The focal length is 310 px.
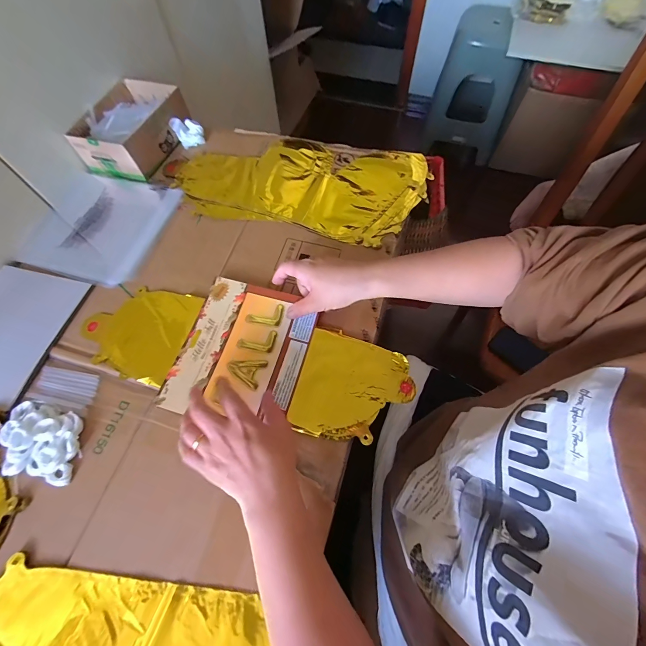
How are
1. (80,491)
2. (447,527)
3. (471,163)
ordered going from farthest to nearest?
1. (471,163)
2. (80,491)
3. (447,527)

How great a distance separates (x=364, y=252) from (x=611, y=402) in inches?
14.06

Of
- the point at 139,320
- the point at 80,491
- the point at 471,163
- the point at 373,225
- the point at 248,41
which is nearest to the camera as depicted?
the point at 80,491

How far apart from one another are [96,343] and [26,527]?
0.215 meters

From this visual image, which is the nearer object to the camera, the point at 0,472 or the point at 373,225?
the point at 0,472

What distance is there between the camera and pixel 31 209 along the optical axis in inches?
21.38

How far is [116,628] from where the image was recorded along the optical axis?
0.979 feet

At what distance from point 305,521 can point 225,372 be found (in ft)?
0.658

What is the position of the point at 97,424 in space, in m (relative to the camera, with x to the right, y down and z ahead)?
(-0.277, 0.125, 0.380)

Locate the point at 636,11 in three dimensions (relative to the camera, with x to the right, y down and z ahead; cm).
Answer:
(143.4, -142.7, 143.6)

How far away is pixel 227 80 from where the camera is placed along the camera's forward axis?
1.181 metres

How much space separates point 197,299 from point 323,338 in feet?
0.625

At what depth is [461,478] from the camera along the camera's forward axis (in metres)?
0.282

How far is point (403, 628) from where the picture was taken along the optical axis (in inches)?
14.67

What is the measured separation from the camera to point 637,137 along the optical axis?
5.378 ft

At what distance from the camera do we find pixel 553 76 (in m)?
1.503

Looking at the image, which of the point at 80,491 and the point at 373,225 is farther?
the point at 373,225

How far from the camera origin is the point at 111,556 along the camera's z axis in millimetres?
320

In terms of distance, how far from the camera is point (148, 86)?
61.4cm

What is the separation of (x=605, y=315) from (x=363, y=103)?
220.4cm

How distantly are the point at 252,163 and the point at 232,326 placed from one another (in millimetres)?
332

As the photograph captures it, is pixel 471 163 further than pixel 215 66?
Yes

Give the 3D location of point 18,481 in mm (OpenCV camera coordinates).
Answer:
(-346, 180, 353)
